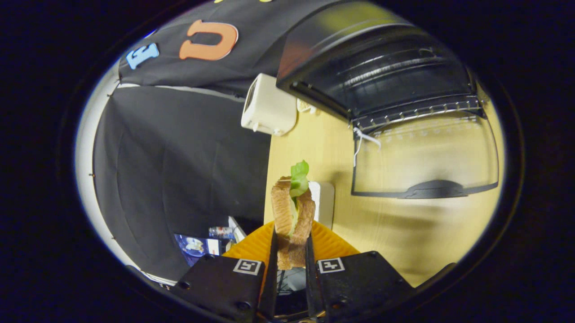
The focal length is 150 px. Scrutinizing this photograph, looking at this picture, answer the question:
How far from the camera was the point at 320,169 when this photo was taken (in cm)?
35.1

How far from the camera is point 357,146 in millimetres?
275

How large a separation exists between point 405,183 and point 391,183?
1.14 inches

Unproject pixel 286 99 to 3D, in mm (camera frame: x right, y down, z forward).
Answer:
(-17, -235, 422)

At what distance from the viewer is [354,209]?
248 millimetres

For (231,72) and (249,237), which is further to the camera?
(231,72)

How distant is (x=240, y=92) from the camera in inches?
25.84

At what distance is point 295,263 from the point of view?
0.10m

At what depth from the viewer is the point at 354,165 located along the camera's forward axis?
27.2cm

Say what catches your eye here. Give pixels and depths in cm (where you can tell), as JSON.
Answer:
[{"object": "white toaster", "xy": [268, 105], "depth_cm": 36.9}, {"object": "blue packet", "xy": [197, 247]}, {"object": "table", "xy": [315, 143], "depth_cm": 38.3}, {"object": "black toaster oven", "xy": [373, 67]}, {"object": "white block", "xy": [324, 201], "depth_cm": 25.9}, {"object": "orange plate", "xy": [330, 245], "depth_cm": 8.9}]

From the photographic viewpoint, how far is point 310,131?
0.41 metres

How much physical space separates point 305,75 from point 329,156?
23.5cm

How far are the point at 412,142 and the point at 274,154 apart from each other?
0.46 m

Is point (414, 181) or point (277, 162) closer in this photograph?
point (414, 181)

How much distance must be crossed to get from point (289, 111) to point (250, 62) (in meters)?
0.38

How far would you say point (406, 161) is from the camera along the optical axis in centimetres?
18.4

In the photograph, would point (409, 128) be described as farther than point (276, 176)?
No

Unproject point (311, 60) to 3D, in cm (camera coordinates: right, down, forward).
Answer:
(2.0, -11.7, 10.6)
